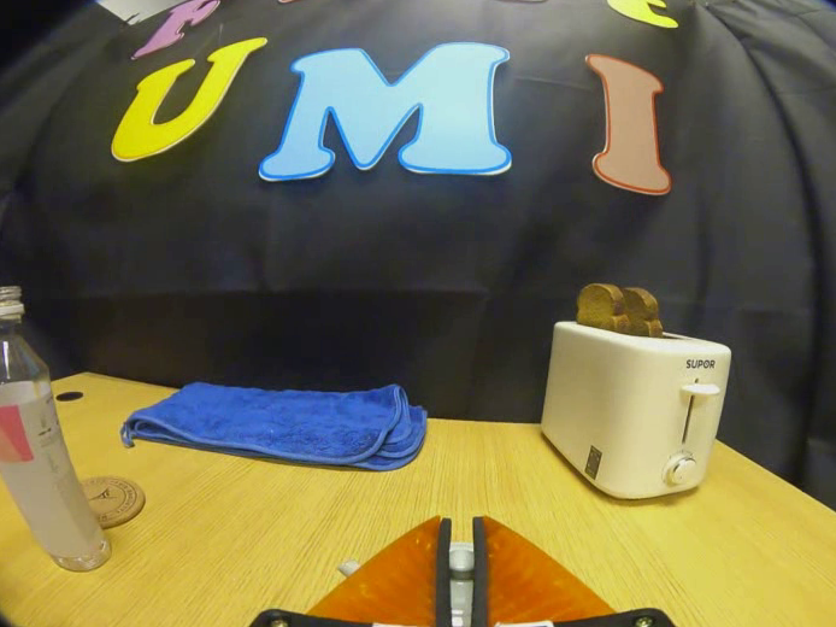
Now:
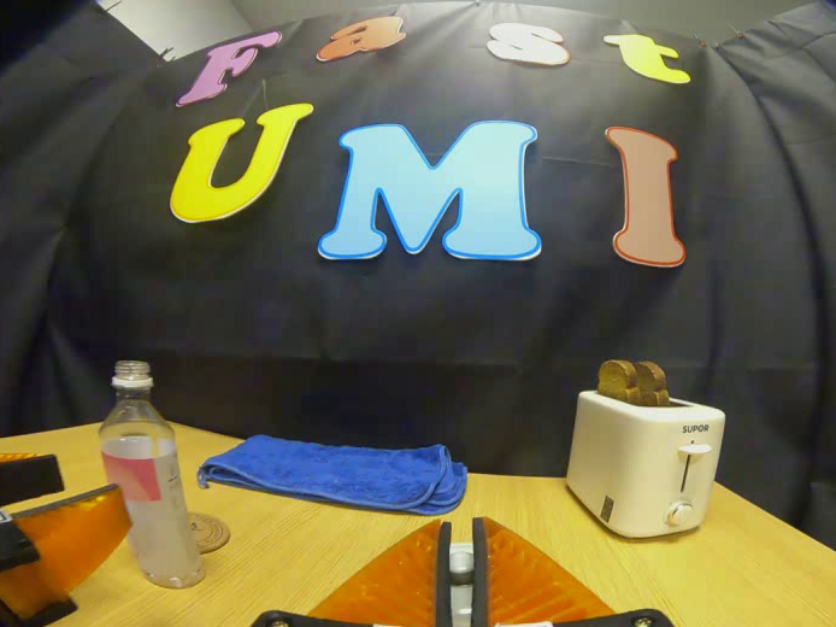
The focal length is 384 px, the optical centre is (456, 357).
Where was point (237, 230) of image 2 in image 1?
[177, 165]
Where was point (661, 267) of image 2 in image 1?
[646, 194]
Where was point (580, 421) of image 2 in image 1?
[557, 355]
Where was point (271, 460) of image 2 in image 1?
[203, 409]
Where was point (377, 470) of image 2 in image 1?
[320, 418]
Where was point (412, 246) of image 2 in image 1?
[364, 162]
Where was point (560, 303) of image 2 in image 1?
[532, 225]
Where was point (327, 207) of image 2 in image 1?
[272, 130]
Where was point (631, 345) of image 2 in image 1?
[613, 275]
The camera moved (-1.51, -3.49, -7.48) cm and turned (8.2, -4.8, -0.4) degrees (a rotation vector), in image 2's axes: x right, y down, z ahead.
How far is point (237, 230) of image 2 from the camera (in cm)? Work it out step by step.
Same point in image 1: (177, 165)
Lens distortion: too large to triangulate
Depth by eye ≈ 56.3 cm
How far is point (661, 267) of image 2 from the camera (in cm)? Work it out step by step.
Same point in image 1: (646, 194)
Lens distortion: too large to triangulate
Depth by eye ≈ 56.5 cm
